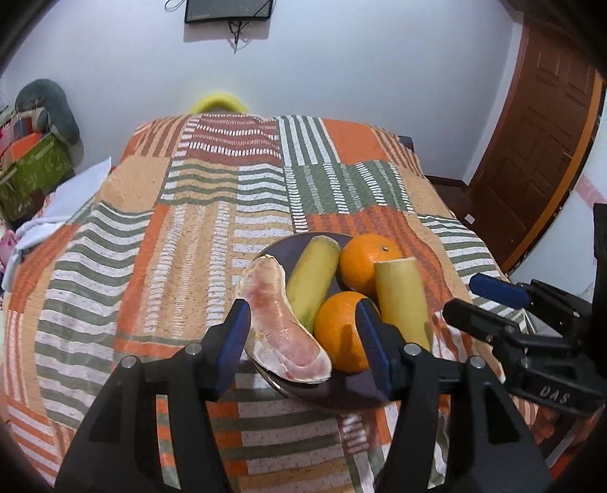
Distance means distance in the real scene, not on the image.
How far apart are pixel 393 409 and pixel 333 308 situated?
11.2cm

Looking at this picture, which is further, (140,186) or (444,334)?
(140,186)

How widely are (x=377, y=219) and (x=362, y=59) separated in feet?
3.836

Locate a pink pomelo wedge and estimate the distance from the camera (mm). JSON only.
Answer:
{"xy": [281, 326], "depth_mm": 152}

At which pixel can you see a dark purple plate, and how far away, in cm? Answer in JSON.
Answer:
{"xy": [288, 250], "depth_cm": 24.1}

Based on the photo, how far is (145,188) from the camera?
0.283m

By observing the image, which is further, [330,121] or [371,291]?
[330,121]

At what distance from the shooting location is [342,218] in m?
0.328

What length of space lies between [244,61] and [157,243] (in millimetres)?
1088

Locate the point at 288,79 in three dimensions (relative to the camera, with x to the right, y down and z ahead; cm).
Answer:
(-8.4, -84.2, 97.4)

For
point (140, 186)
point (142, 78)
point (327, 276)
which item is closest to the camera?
point (327, 276)

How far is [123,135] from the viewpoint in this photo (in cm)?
88.9

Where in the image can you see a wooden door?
(539,144)

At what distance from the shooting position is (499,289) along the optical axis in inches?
5.26

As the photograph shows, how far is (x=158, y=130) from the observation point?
13.97 inches

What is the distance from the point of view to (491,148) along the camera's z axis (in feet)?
4.573

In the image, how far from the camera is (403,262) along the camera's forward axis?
160 millimetres

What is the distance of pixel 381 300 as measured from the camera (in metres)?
0.166

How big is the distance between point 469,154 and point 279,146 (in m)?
2.016

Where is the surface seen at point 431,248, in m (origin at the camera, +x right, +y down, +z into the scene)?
(0.179, 0.005, 0.296)
